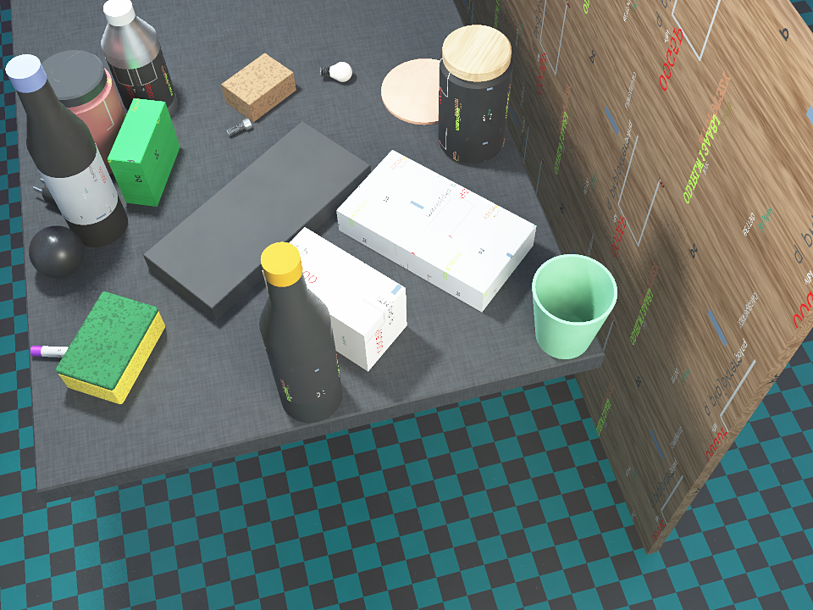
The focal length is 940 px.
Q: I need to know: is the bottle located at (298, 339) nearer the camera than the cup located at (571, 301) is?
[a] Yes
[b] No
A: [a] Yes
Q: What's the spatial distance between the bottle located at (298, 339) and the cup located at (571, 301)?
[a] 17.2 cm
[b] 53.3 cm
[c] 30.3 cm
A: [c] 30.3 cm
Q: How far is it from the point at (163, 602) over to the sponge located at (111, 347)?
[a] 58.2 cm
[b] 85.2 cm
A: [b] 85.2 cm
